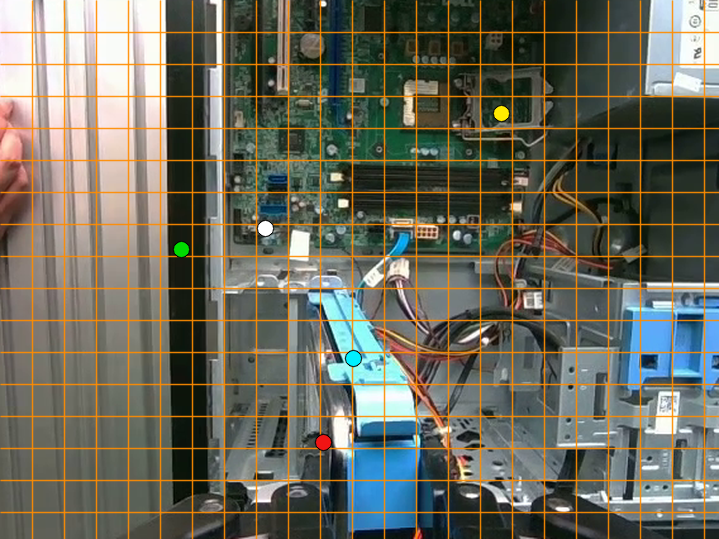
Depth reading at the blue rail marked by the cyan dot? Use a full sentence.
From the viewpoint of this photo, the blue rail marked by the cyan dot is 17.6 centimeters away.
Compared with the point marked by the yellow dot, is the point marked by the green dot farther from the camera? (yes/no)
No.
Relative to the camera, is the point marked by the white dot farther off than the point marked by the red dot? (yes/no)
Yes.
